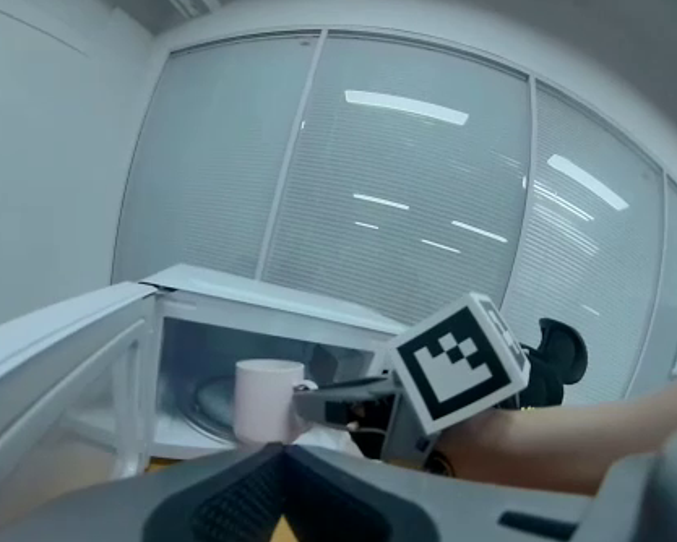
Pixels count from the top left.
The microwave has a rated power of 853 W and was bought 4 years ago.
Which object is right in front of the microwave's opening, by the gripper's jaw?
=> A white mug
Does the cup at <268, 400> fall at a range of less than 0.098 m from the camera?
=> No.
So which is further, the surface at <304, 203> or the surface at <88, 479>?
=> The surface at <304, 203>.
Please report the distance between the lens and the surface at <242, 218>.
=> 1.136 m.
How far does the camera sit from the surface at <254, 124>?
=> 1.166 m.
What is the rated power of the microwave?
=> 853 W
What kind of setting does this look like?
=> An indoor room with glass partitions and blinds
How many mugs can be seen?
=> One
